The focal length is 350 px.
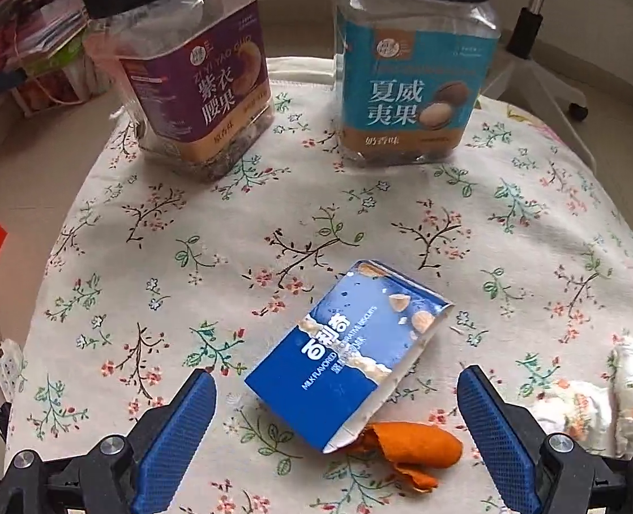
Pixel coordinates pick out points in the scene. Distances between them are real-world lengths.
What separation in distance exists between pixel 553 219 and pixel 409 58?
15.9cm

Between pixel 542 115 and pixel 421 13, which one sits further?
pixel 542 115

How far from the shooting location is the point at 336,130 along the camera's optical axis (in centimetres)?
27.4

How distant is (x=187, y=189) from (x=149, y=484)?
219mm

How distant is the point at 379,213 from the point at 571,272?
0.150 meters

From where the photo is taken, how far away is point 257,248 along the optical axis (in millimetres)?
219

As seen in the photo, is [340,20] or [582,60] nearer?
[340,20]

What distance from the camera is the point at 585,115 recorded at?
0.700 metres

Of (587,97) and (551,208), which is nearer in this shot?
(551,208)

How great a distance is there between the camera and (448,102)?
198 mm

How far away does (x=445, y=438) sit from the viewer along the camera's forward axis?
15.1cm

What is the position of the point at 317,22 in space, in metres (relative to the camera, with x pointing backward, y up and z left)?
(-0.928, 0.744, 0.007)

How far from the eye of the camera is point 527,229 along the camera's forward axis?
0.220 metres

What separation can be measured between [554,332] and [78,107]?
1168 mm

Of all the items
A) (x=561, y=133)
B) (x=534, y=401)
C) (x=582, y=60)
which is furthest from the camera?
(x=582, y=60)

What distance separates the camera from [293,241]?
0.222 m

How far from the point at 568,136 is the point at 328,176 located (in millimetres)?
615

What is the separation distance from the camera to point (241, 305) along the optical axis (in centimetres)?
20.4

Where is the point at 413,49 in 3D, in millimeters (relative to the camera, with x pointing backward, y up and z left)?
(-162, 115, -51)

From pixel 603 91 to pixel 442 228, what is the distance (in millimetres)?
1284

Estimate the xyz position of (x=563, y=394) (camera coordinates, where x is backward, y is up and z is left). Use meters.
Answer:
(-0.144, -0.073, -0.134)

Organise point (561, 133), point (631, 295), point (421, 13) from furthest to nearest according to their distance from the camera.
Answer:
point (561, 133), point (631, 295), point (421, 13)

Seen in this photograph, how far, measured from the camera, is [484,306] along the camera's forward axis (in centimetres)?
19.9
